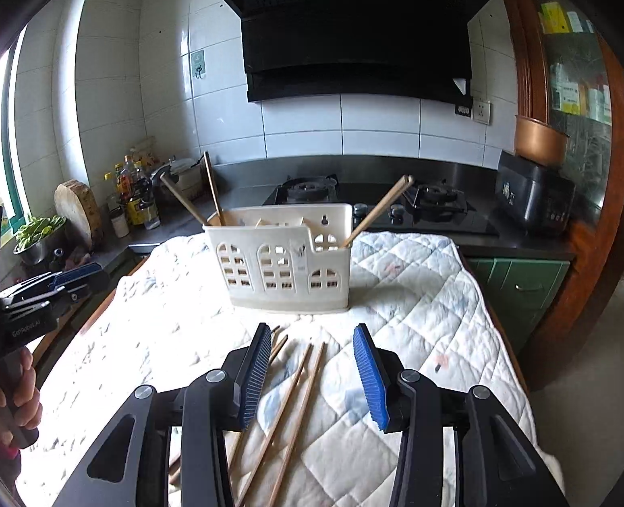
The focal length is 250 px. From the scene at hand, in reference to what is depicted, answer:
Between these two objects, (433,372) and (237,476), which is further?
(433,372)

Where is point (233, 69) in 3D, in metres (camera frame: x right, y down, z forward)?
(-0.337, -0.812, 0.824)

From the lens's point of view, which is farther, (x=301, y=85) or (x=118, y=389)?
(x=301, y=85)

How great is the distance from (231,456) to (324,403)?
11.9 centimetres

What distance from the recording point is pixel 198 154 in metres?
1.049

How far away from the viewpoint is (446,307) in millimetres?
347

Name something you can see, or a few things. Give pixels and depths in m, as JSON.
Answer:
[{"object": "quilted cloth", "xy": [411, 276], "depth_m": 0.421}]

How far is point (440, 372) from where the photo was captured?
0.825 feet

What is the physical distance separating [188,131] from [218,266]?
1.002 metres

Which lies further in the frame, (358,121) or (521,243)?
(358,121)

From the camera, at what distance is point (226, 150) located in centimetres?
103.2

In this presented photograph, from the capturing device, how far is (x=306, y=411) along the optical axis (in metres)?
0.230

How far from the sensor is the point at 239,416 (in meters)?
0.061

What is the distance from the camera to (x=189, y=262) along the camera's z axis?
50.9 centimetres

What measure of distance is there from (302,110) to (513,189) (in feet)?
2.822

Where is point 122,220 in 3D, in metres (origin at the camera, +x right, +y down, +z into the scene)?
(-0.727, -0.138, 0.747)

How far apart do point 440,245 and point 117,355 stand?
0.662 meters

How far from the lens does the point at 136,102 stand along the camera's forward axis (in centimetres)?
85.3
